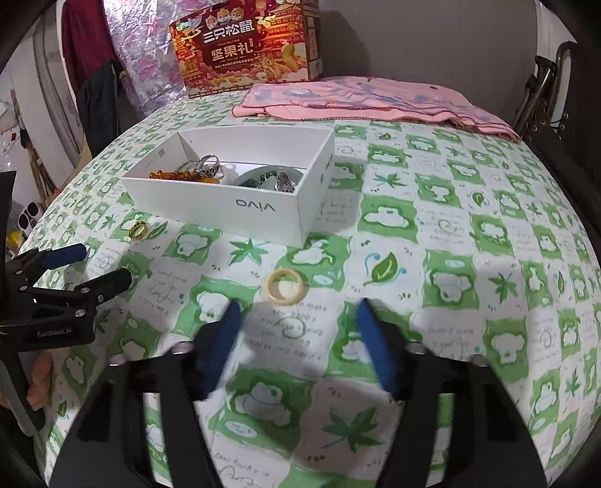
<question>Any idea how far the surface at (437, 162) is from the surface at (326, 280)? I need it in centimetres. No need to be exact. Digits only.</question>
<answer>19</answer>
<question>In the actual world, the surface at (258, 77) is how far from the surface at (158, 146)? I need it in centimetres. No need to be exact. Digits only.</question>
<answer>41</answer>
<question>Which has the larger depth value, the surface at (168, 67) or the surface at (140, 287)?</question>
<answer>surface at (168, 67)</answer>
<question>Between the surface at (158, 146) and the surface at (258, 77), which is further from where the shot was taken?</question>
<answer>surface at (258, 77)</answer>
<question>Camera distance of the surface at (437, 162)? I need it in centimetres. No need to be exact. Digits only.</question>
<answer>21</answer>
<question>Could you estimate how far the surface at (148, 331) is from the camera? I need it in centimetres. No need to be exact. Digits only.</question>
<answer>12</answer>
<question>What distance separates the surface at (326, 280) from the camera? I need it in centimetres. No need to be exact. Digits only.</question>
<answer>14</answer>
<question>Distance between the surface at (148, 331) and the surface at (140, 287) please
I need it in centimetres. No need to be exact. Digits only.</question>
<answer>4</answer>
